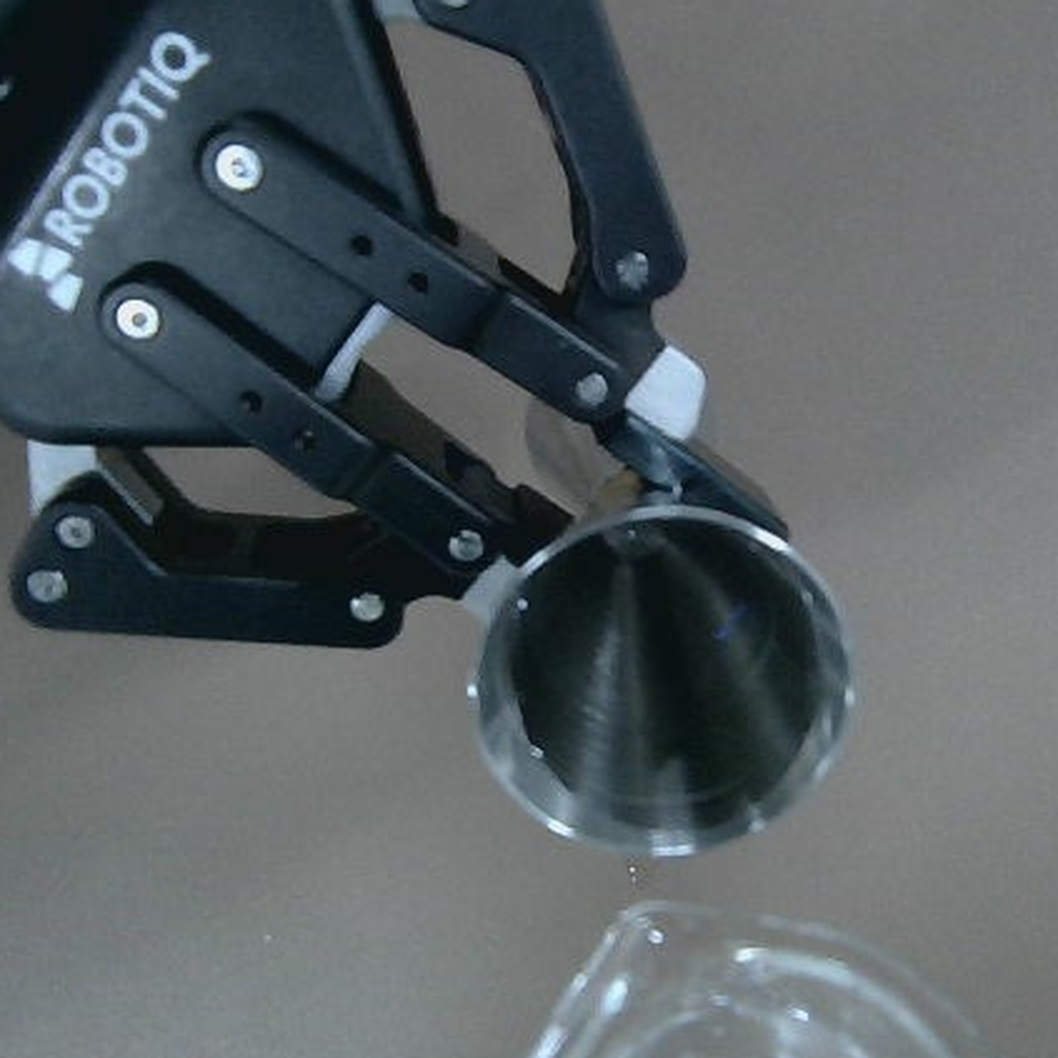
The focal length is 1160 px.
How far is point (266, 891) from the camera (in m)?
0.36
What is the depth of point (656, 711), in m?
0.16
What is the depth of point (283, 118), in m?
0.15
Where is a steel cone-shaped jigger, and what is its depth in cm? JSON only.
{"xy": [664, 674], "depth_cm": 15.9}
